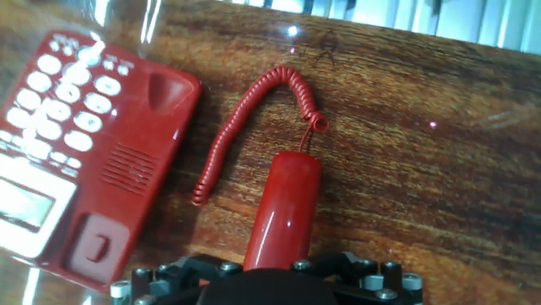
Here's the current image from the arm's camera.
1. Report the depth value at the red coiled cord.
355 mm.
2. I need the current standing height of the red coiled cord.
16 mm.
